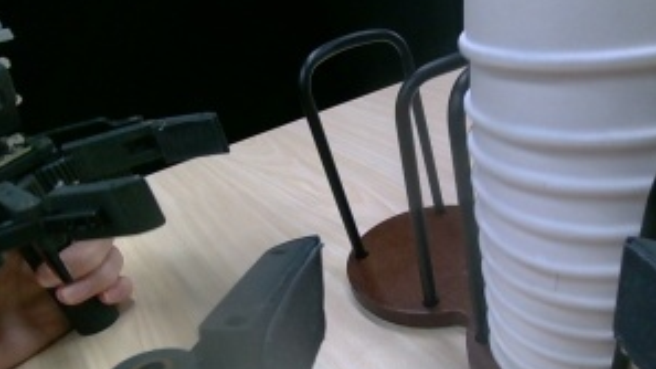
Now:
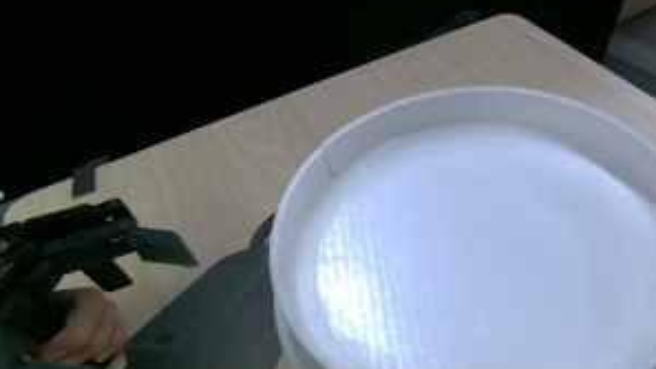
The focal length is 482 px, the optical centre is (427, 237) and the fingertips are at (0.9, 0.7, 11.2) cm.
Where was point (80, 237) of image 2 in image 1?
[101, 135]
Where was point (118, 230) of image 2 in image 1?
[142, 127]
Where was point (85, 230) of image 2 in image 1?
[106, 132]
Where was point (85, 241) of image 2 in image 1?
[107, 137]
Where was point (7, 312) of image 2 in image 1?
[27, 185]
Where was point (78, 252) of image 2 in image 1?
[99, 153]
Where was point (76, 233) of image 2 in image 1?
[97, 134]
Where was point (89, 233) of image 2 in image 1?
[111, 132]
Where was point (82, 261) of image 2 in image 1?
[102, 166]
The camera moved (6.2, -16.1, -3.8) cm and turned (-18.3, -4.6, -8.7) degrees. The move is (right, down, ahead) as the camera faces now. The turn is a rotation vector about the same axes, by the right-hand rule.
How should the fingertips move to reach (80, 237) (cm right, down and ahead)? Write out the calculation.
Match in image 1: (101, 135)
Lens distortion: small
With the camera's turn undone = (101, 135) rotated by (18.3, 4.6, 8.7) degrees = (145, -86)
Shift in y = -86 - 237 = -323 px
Pixels from centre = -86 - 237 = -323 px
Depth = (focal length · move down - pixels from centre · move ahead) / shift = (482 · (-16.1) - (-323) · (-3.8)) / (-323) = (-7760.2 - 1227.4) / (-323) = -8987.6 / (-323) = 27.8 cm
Right of the camera ≈ -20.2 cm
Down from the camera ≈ 0.0 cm
From the fingertips = (right, down, depth) - fingertips = (-20.2, 0.0, 27.8) - (0.9, 0.7, 11.2) = (-21.1, -0.7, 16.6) cm
Between the fingers? no
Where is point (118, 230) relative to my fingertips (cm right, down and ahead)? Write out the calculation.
Match in image 1: (142, 127)
Lens distortion: small
With the camera's turn undone = (142, 127) rotated by (18.3, 4.6, 8.7) degrees = (188, -91)
Shift in y = -91 - 230 = -321 px
Pixels from centre = -91 - 237 = -328 px
Depth = (focal length · move down - pixels from centre · move ahead) / shift = (482 · (-16.1) - (-328) · (-3.8)) / (-321) = (-7760.2 - 1246.4) / (-321) = -9006.6 / (-321) = 28.1 cm
Right of the camera ≈ -18.2 cm
Down from the camera ≈ -0.4 cm
From the fingertips = (right, down, depth) - fingertips = (-18.2, -0.4, 28.1) - (0.9, 0.7, 11.2) = (-19.1, -1.1, 16.9) cm
Between the fingers? no
